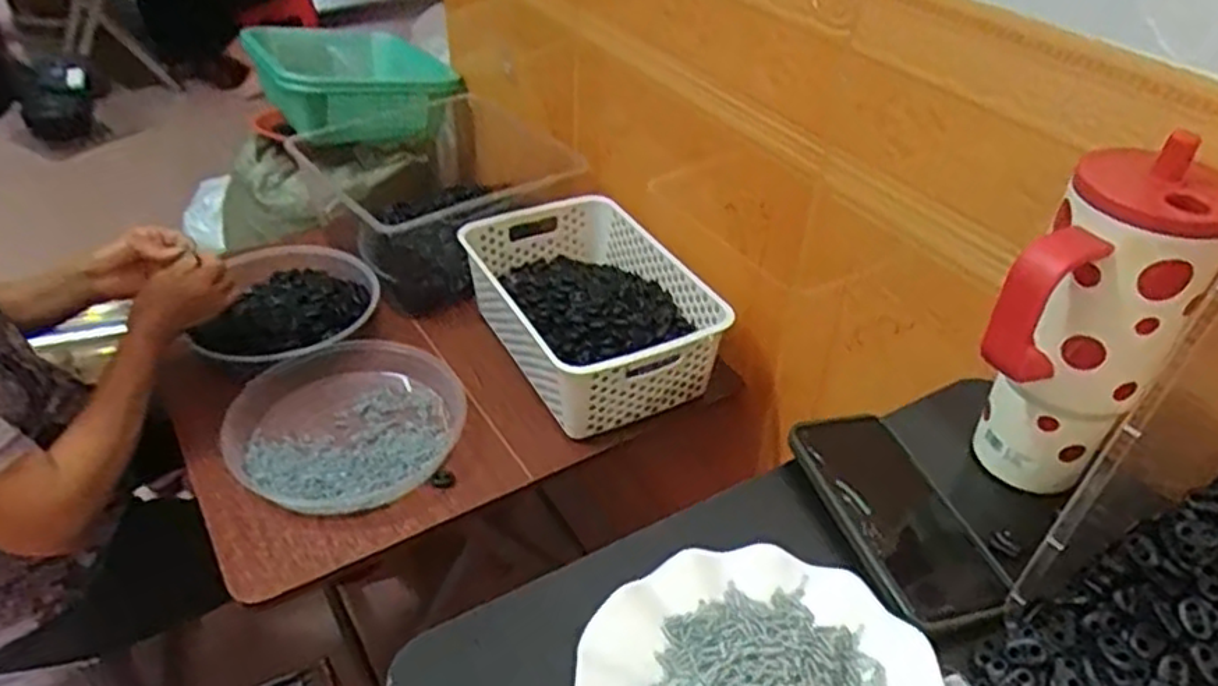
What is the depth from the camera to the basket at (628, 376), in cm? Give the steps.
Opposite edges: (528, 207), (674, 408)
Physical size across the view ≈ 28.6 cm
Size in the image = √((674 − 528)² + (408 − 207)²) = 248 px
Focal length ≈ 820 px
Distance = focal length × physical size ÷ size in the image = 820 × 28.6 ÷ 248 = 94.6 cm
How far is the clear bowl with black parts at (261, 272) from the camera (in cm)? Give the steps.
Opposite edges: (190, 339), (361, 327)
Physical size across the view ≈ 20.6 cm
Size in the image = √((361 − 190)² + (339 − 327)²) = 171 px
Distance = focal length × physical size ÷ size in the image = 820 × 20.6 ÷ 171 = 98.8 cm
